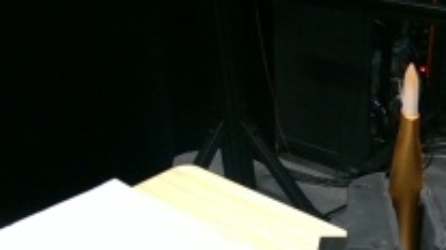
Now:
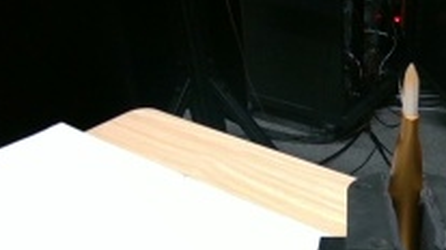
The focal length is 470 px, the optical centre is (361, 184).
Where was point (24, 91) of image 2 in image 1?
[70, 129]
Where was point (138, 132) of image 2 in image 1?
[181, 188]
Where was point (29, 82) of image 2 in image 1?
[75, 121]
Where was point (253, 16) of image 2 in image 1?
[286, 64]
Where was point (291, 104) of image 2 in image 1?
[317, 148]
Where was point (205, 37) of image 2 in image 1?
[240, 83]
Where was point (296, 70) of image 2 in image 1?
[323, 116]
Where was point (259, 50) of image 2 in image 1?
[290, 96]
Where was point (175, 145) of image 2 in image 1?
[215, 203]
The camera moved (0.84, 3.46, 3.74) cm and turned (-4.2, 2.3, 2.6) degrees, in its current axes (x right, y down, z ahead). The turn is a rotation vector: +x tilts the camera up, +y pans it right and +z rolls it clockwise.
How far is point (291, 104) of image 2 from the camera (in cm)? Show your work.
Same point in image 1: (317, 148)
Lens distortion: small
Corrected for the turn = (317, 148) rotated by (4.2, -2.3, -2.6) degrees = (295, 115)
Shift in y = 115 − 104 = 11 px
Pixels from centre = 115 − 184 = -69 px
Depth = (focal length × move down − pixels from centre × move ahead) / shift = (470 × 3.46 − (-69) × 3.74) / 11 = (1626.2 − (-258.06)) / 11 = 1884.26 / 11 = 171.3 cm
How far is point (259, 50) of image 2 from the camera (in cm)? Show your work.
Same point in image 1: (290, 96)
Lens distortion: small
Corrected for the turn = (290, 96) rotated by (4.2, -2.3, -2.6) degrees = (264, 63)
Shift in y = 63 − 50 = 13 px
Pixels from centre = 63 − 184 = -121 px
Depth = (focal length × move down − pixels from centre × move ahead) / shift = (470 × 3.46 − (-121) × 3.74) / 13 = (1626.2 − (-452.54)) / 13 = 2078.74 / 13 = 159.9 cm
